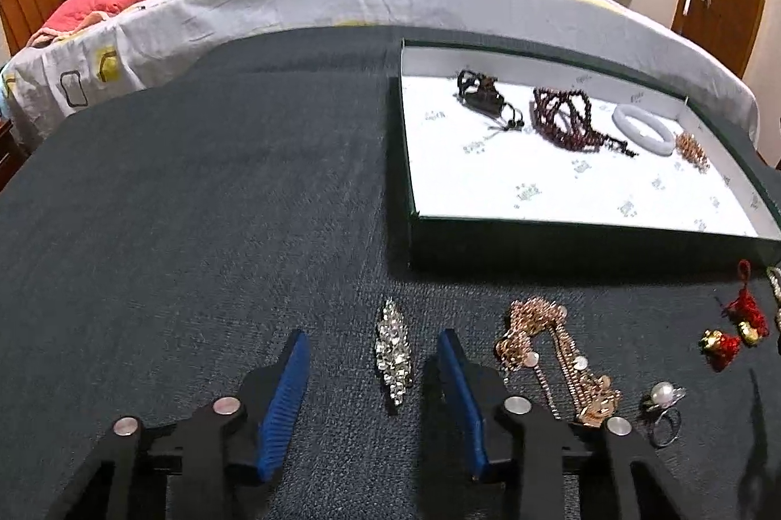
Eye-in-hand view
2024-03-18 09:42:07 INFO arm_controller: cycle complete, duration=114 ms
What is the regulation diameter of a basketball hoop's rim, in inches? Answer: A regulation basketball rim is 18 inches in diameter.
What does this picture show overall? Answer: A two-fingered gripper is poised over a dark cloth surface with assorted jewelry laid out on it and in a shallow box.
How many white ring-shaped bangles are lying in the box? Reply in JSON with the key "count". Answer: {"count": 1}
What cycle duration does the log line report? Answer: The reported cycle duration is 114 ms.
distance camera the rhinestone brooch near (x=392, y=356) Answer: Roughly 12 cm.
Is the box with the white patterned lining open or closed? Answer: The box is open.
